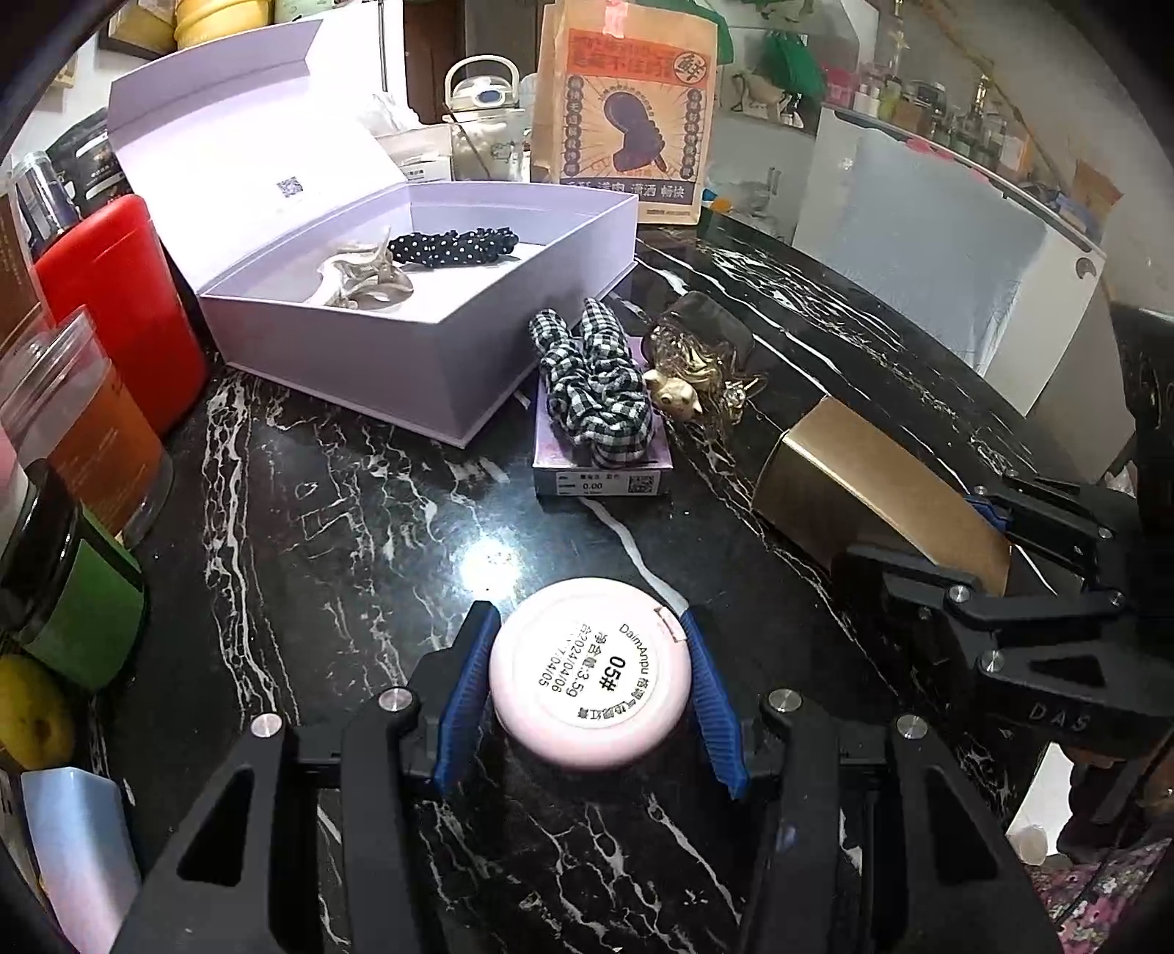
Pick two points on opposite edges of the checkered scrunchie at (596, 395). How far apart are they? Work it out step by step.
Physical size: about 3.3 cm
Opposite edges: (548, 396), (639, 374)
Size in the image = sqrt((639 - 548)^2 + (396 - 374)^2) = 94 px
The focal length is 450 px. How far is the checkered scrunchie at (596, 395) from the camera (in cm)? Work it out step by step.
Depth = focal length * physical size / size in the image = 450 * 3.3 / 94 = 15.8 cm
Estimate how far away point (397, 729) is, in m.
0.069
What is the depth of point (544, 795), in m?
0.104
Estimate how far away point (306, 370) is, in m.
0.193
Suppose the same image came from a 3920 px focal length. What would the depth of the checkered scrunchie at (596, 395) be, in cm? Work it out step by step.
Depth = focal length * physical size / size in the image = 3920 * 3.3 / 94 = 137.6 cm
